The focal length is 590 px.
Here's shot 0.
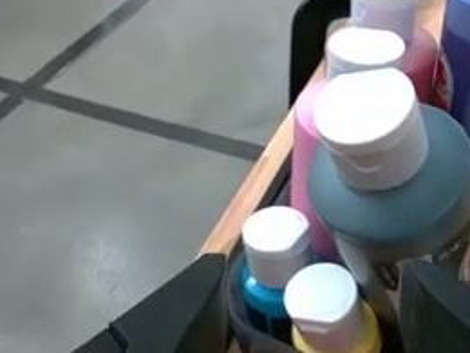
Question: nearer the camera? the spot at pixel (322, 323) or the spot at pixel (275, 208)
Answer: the spot at pixel (322, 323)

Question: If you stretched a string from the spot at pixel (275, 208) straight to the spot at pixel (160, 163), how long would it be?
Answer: about 153.0 centimetres

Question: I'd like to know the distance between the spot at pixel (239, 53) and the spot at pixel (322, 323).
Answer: about 205.3 centimetres

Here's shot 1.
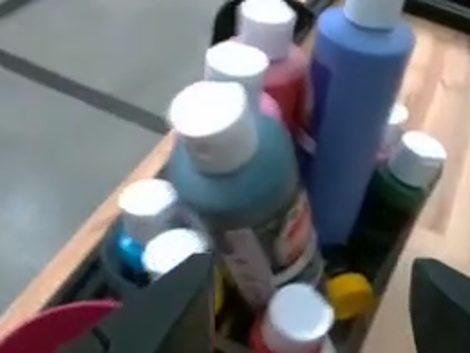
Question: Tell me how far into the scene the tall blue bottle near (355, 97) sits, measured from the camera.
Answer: about 29.1 centimetres

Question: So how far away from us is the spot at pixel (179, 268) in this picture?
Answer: about 10.0 centimetres

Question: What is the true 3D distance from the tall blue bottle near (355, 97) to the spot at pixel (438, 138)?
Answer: about 26.2 centimetres

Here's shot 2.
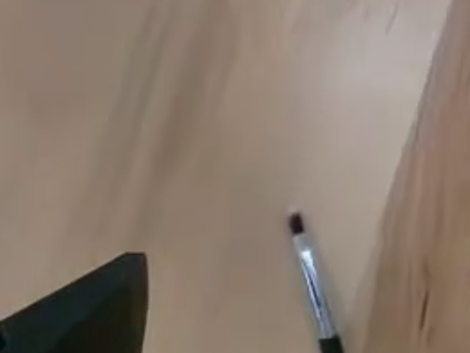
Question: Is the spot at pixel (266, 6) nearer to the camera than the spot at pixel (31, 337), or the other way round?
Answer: the spot at pixel (31, 337)

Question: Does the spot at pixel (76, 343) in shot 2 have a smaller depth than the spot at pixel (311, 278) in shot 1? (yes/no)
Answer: yes

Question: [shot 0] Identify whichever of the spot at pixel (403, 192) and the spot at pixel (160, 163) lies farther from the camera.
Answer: the spot at pixel (160, 163)

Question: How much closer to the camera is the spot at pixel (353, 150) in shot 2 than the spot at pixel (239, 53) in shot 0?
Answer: 201.3 centimetres

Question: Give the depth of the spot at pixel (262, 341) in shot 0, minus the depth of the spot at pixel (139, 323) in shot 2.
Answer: 13.1 centimetres

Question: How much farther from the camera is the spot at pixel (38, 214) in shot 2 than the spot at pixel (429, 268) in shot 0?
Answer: 7.9 centimetres

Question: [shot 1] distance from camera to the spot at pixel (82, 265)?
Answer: about 36.3 centimetres

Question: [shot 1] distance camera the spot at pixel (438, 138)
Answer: about 52.1 centimetres

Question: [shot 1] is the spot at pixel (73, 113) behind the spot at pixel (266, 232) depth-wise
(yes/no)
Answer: yes

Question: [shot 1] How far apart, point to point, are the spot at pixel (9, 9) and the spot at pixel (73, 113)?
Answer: about 64.8 centimetres

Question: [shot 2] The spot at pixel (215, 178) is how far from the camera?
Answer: about 17.8 centimetres

